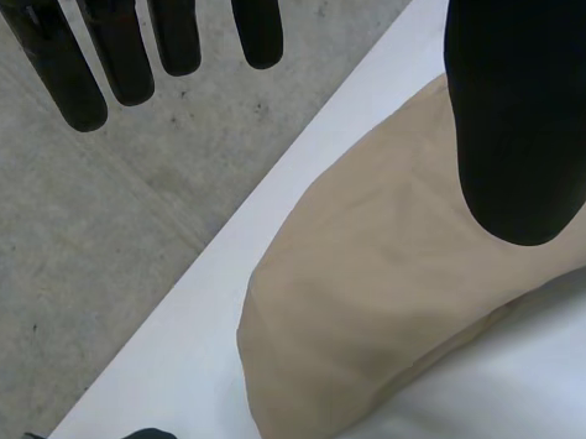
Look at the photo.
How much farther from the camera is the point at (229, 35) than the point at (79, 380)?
I'd say 10.2 cm.
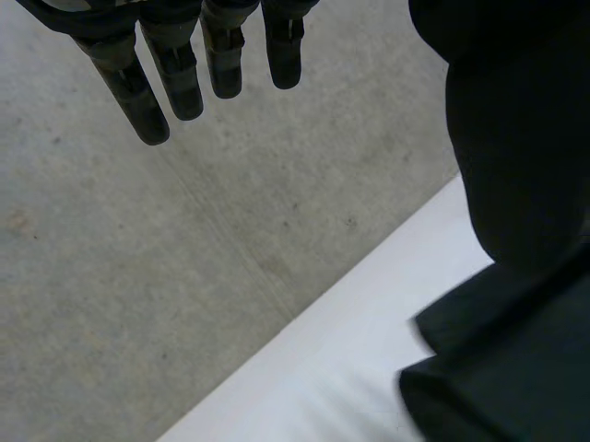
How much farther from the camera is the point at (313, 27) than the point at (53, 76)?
I'd say 16.4 cm.
